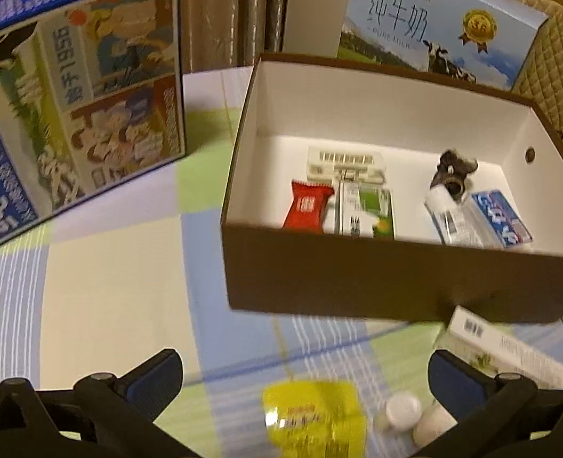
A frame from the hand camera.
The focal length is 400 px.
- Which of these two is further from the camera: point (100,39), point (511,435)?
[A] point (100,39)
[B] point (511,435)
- A
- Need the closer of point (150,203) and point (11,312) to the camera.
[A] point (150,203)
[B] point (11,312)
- B
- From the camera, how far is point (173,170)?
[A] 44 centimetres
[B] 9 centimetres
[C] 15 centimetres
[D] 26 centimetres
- A
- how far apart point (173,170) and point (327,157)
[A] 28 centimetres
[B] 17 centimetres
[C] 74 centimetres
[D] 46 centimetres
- B
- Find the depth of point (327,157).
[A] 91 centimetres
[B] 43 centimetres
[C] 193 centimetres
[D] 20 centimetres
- B
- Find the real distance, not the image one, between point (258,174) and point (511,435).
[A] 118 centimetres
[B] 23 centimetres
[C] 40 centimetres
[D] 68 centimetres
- C
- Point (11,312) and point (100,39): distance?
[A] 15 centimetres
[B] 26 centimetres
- B
